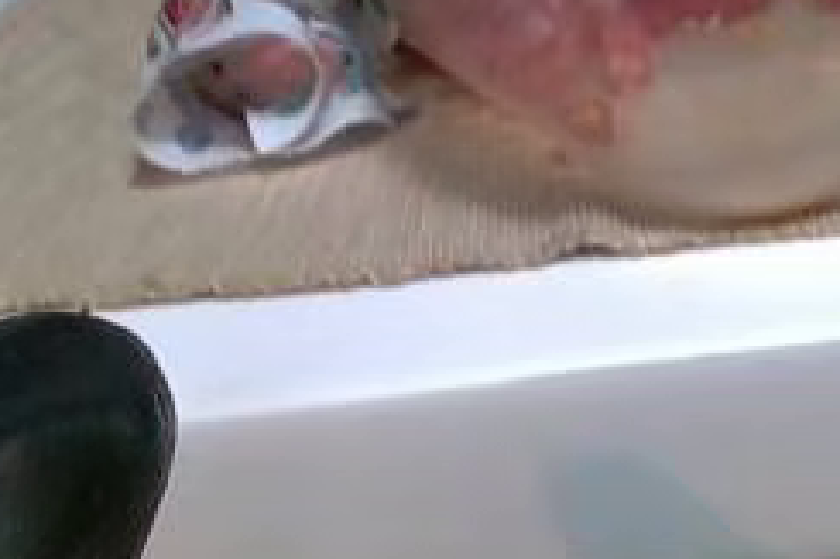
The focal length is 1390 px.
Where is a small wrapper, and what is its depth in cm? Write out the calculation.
Position in the image: (262, 53)
Edges: (154, 24), (384, 14)
Size in the image = √((384 - 154)² + (24 - 14)²) = 230 px
Real size ≈ 3.9 cm
Depth = focal length · real size / size in the image = 1390 · 3.9 / 230 = 23.6 cm
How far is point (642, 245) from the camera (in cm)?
18.6
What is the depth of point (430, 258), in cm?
19.1
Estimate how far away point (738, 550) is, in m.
0.175
